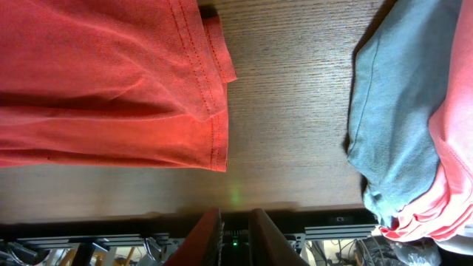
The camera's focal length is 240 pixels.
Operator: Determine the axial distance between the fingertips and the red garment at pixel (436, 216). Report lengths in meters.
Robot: approximately 0.125 m
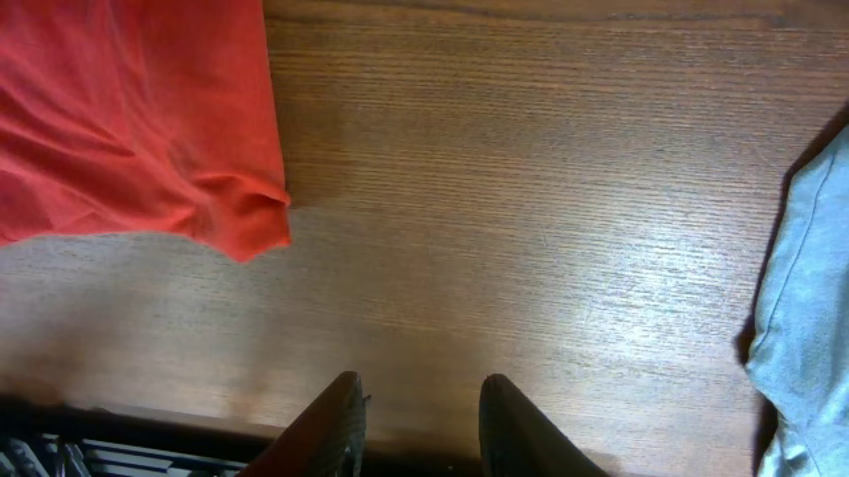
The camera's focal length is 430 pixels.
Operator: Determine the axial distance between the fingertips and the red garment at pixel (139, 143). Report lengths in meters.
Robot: approximately 0.158 m
